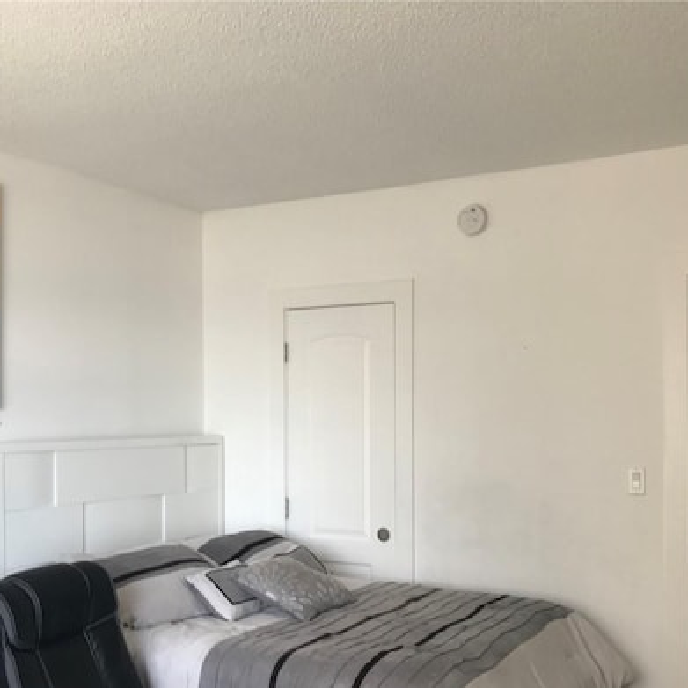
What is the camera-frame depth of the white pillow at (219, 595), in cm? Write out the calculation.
Opposite edges: (208, 568), (238, 621)
True size parallel to the image plane ≈ 25.8 cm
Size in the image = √((238 − 208)² + (621 − 568)²) = 61 px
Focal length ≈ 860 px
Depth = focal length × true size / size in the image = 860 × 25.8 / 61 = 363.7 cm
